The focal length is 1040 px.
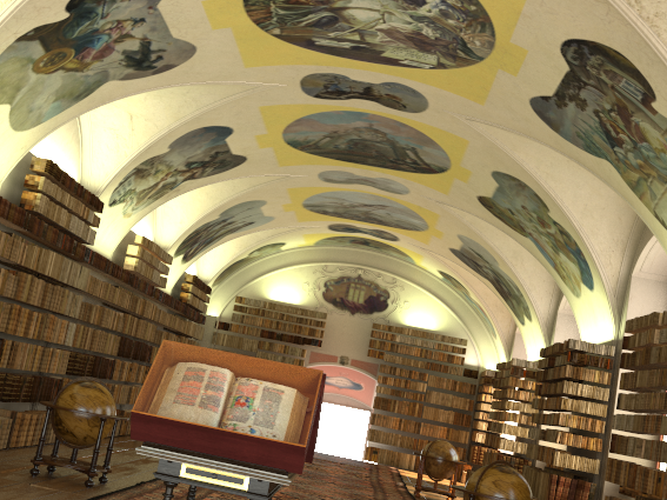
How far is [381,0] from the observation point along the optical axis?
15.0 m

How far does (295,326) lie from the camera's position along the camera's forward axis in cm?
3778

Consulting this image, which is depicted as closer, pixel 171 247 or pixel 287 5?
pixel 287 5

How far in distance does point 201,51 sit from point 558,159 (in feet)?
22.8

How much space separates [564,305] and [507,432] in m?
3.67

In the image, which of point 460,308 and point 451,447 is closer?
point 451,447

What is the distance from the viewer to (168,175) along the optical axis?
2363 cm

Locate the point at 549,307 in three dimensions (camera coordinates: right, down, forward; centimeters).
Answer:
(579, 153, 2861)

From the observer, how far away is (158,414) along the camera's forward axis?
7.31 m

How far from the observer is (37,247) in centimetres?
1758

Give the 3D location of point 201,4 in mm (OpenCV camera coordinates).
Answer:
(-1955, -3654, 15244)

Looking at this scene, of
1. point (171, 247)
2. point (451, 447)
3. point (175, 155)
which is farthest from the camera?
point (171, 247)

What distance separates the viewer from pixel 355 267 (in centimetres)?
3886

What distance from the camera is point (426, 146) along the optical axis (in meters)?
22.2

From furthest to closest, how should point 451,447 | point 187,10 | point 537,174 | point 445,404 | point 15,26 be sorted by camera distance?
1. point 445,404
2. point 451,447
3. point 537,174
4. point 187,10
5. point 15,26

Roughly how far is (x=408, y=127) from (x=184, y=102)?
4600mm

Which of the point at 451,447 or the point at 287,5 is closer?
the point at 287,5

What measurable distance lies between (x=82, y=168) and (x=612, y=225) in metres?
10.7

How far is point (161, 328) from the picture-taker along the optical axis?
1265 inches

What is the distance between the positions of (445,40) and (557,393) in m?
8.47

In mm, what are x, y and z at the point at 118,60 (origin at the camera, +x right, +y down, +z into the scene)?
(-3451, -3036, 16416)

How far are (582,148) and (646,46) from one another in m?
4.49

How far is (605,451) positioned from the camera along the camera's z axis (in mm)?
20521
